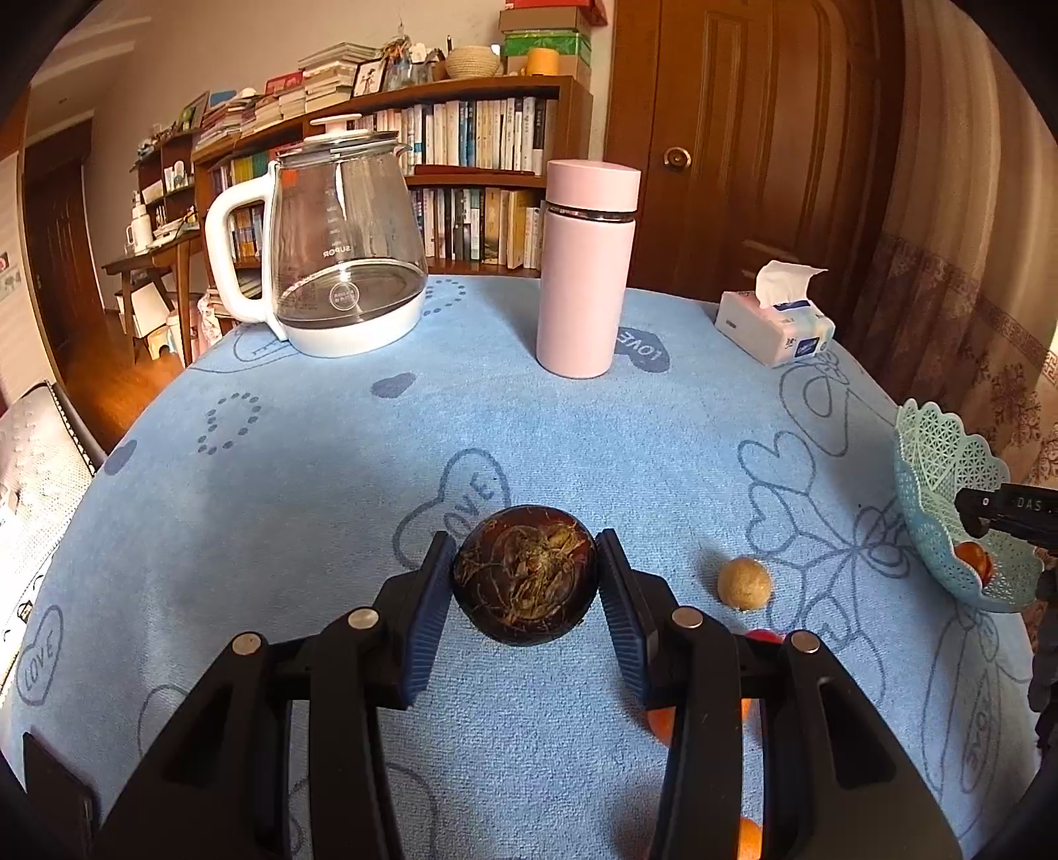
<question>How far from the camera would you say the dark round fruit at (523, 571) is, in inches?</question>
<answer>Maybe 4.0 in.</answer>
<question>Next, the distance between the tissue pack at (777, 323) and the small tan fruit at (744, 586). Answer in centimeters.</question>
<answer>Roughly 28.9 cm in a straight line.</answer>
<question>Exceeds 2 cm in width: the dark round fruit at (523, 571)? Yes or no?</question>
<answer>yes</answer>
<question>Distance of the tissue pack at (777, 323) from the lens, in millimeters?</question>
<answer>Around 333 mm.</answer>
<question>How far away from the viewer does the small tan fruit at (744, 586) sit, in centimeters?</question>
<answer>About 16.0 cm from the camera.</answer>
